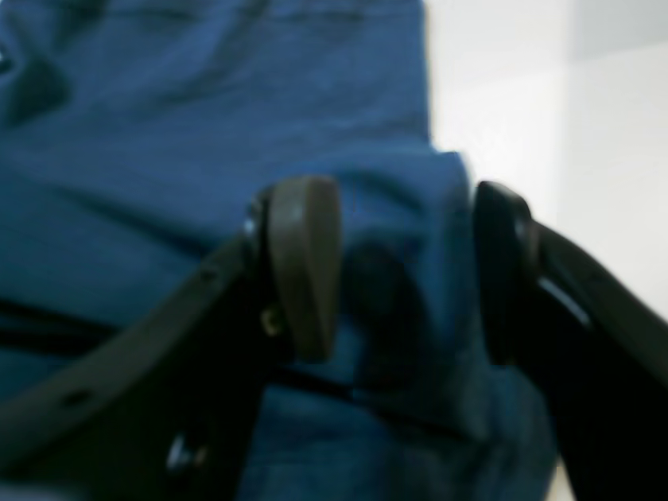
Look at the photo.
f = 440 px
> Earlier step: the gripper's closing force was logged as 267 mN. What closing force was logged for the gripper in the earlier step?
267 mN
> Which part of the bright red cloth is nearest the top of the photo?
The cloth isn't red; it's dark blue.
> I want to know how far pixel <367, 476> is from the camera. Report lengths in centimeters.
13.2
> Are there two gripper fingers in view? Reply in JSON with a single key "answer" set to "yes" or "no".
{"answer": "yes"}
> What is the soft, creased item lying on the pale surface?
A piece of fabric
